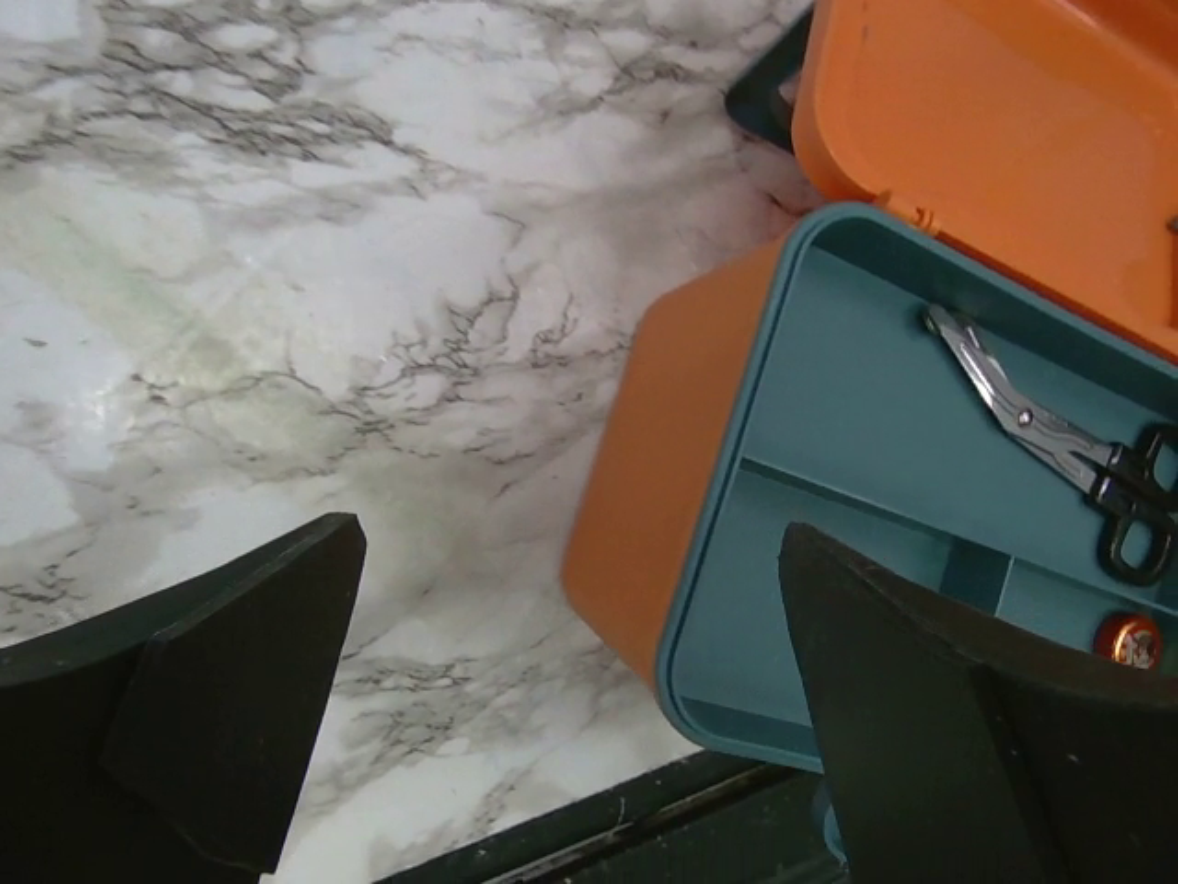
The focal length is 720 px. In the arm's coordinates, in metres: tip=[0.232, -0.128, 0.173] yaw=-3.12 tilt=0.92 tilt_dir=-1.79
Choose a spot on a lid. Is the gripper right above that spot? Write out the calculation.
Lid: pixel (1013, 127)
Where the gripper would land: (464, 500)
Gap right in the picture ~ 0.204 m
Gap up in the picture ~ 0.149 m
Picture right, in the arm's axes = (cos(yaw), sin(yaw)) = (cos(-3.12), sin(-3.12)) = (-1.000, -0.022)
Picture up, in the arm's axes = (-sin(yaw), cos(yaw)) = (0.022, -1.000)
Move = gap right * picture right + gap up * picture up = 0.204 * (-1.000, -0.022) + 0.149 * (0.022, -1.000) = (-0.201, -0.153) m
Goal = tip + move = (0.232, -0.128) + (-0.201, -0.153) = (0.031, -0.281) m
Length of the move = sqrt((-0.201)**2 + (-0.153)**2) = 0.253 m
Lined up (within 0.02 m)? 0.253 >= 0.02, so no
